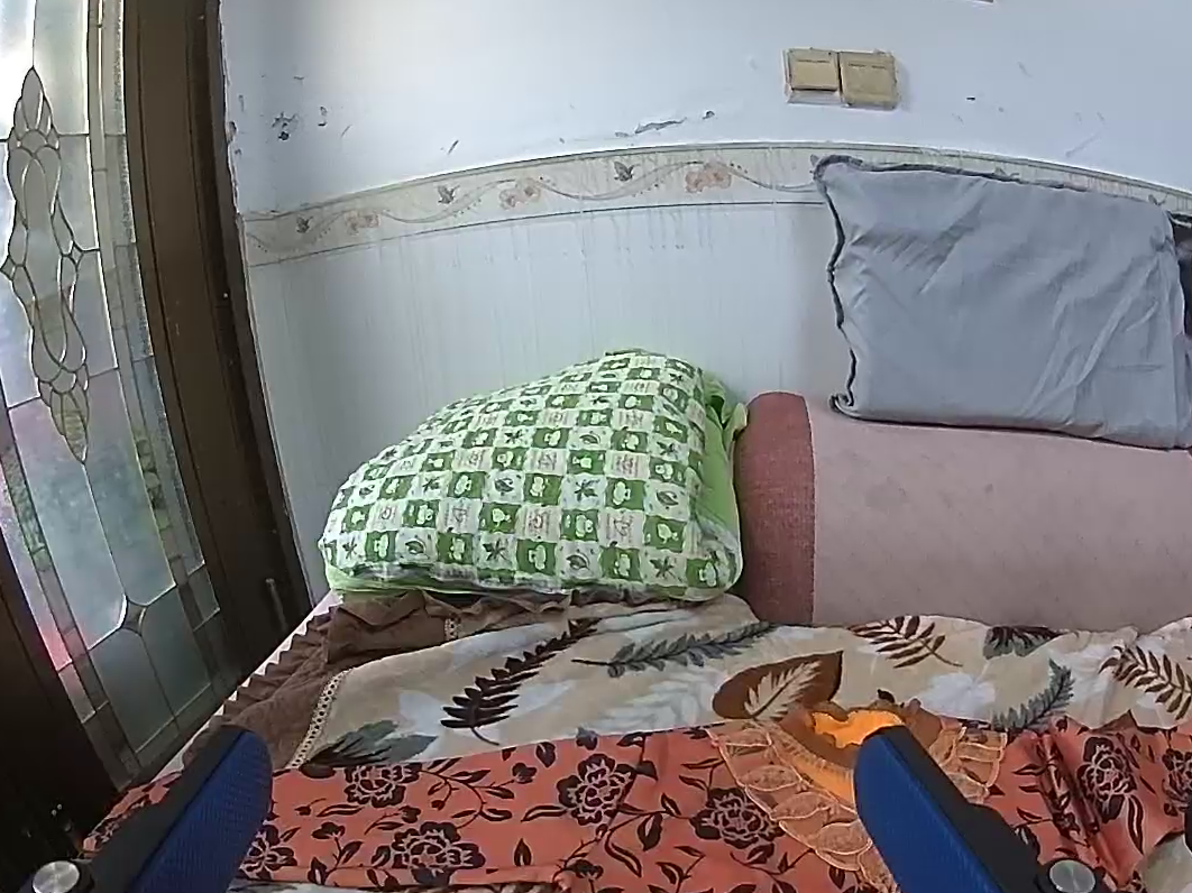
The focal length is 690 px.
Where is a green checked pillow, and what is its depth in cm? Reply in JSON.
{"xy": [595, 472], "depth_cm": 78.9}
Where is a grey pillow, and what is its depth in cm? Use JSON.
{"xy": [988, 300], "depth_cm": 75.3}
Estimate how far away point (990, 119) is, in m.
0.746
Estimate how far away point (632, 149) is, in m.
0.930
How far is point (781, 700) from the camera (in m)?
0.646
